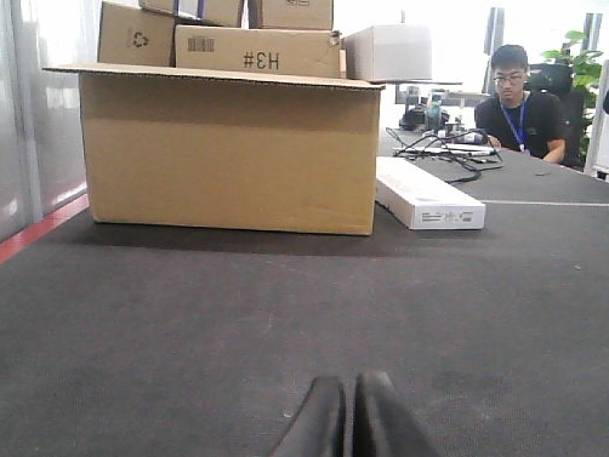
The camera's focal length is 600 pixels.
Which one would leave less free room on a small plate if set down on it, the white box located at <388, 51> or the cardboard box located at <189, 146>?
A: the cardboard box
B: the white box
A
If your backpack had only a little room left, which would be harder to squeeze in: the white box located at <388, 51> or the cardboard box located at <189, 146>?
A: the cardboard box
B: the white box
A
